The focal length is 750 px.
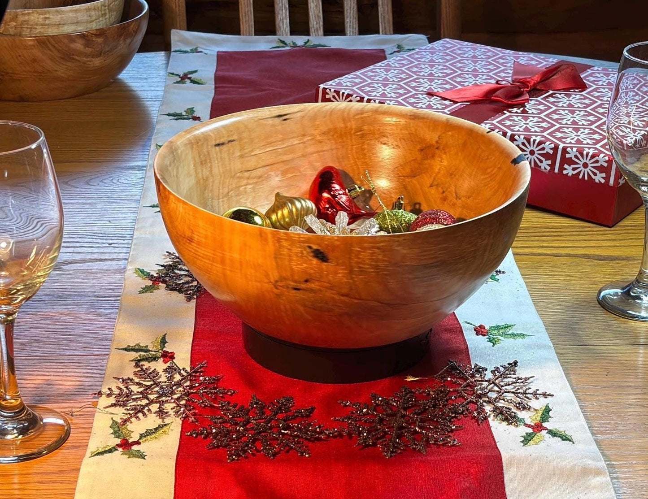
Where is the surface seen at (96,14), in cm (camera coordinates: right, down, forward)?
(-35, -36, 114)

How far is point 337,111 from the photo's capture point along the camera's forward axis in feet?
2.38

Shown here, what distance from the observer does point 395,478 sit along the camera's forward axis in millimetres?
486

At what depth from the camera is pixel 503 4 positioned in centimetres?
247

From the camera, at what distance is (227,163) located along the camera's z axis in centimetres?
69

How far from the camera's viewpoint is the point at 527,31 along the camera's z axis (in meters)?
2.53

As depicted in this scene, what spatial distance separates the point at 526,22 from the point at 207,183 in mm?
2106

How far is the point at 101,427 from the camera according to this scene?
0.53 m

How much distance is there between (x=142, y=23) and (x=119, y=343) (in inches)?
28.5

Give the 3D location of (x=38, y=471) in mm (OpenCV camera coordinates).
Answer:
(-188, 146, 496)

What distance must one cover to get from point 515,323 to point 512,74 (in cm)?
55

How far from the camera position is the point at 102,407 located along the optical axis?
548 millimetres

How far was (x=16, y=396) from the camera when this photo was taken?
1.71ft

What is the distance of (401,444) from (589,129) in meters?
0.54

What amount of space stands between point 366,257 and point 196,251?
125 mm

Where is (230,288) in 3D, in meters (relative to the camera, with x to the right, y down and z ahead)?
(-0.06, 0.03, 0.51)

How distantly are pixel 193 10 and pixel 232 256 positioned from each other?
6.83 feet

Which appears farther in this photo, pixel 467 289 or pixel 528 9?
pixel 528 9

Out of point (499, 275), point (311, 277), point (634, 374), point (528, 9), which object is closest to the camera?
point (311, 277)

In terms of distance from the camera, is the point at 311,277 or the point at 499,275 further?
the point at 499,275

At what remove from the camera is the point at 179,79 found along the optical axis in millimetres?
1272

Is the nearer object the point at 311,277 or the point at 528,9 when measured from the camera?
the point at 311,277

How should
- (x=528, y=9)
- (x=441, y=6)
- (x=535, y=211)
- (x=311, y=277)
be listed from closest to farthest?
(x=311, y=277) → (x=535, y=211) → (x=441, y=6) → (x=528, y=9)
